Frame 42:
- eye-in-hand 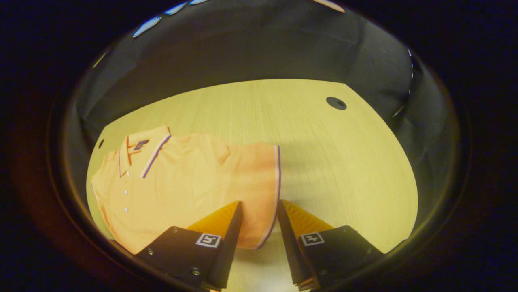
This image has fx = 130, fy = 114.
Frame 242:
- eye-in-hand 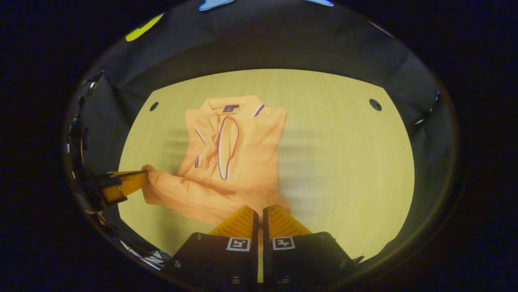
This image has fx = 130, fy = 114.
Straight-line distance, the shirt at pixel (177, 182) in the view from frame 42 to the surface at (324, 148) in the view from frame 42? I'd say 22.4 cm.
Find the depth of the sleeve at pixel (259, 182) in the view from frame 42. Close to 15.4 cm.
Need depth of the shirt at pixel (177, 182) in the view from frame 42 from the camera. Depth: 15.2 cm.
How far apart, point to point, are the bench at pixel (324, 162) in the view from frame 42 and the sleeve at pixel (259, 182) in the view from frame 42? Approximately 9.6 cm.
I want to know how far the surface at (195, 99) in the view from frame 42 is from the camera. The depth is 28.9 cm.
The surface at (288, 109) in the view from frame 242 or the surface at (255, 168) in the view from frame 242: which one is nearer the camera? The surface at (255, 168) in the view from frame 242 is closest.
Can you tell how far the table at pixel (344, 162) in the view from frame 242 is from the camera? Close to 23.6 cm.
